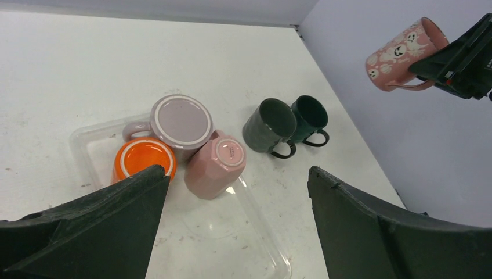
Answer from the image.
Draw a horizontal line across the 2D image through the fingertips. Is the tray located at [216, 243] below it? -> Yep.
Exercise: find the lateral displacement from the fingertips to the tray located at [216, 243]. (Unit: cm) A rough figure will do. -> That's 4 centimeters left.
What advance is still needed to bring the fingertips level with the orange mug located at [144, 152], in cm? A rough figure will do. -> Approximately 13 centimeters.
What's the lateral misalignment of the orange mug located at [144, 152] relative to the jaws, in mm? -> 138 millimeters left.
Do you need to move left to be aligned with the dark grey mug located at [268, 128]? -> Nope
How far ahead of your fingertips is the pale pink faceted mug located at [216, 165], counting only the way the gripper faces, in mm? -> 126 millimeters.
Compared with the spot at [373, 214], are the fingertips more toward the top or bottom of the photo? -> The fingertips are closer to the top edge than the spot at [373, 214].
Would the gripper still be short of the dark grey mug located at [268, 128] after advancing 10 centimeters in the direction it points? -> Yep
